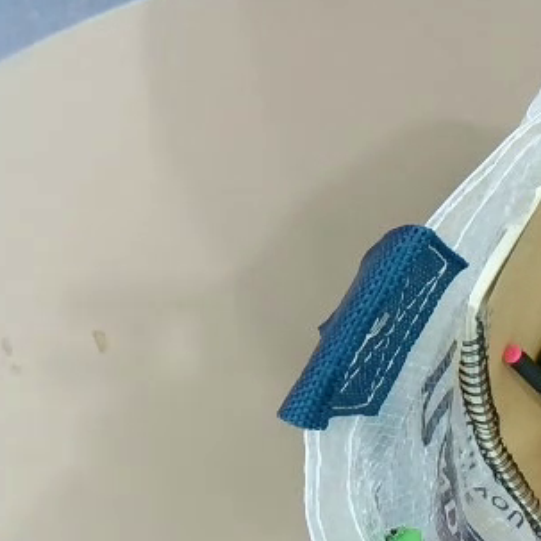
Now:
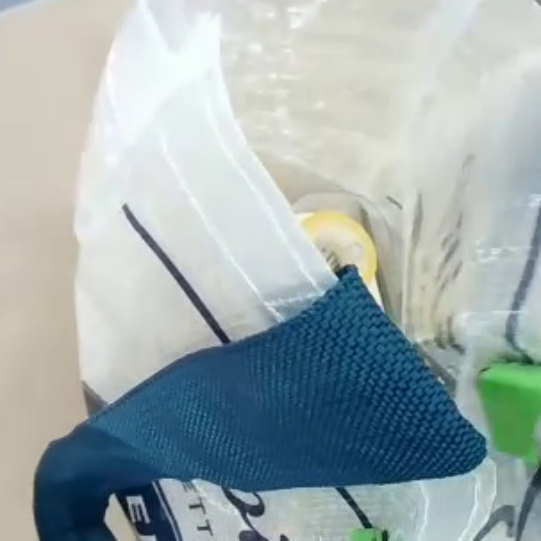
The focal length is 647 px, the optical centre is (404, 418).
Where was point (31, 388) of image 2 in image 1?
[286, 311]
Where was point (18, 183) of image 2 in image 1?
[264, 118]
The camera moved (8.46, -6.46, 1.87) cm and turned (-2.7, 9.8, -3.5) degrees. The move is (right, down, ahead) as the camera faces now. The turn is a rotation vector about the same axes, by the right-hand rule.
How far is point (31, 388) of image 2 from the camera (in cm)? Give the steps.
Same point in image 1: (286, 311)
Lens distortion: too large to triangulate
Estimated depth ≈ 31.3 cm
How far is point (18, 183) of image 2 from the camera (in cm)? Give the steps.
Same point in image 1: (264, 118)
Lens distortion: too large to triangulate
Estimated depth ≈ 29.0 cm
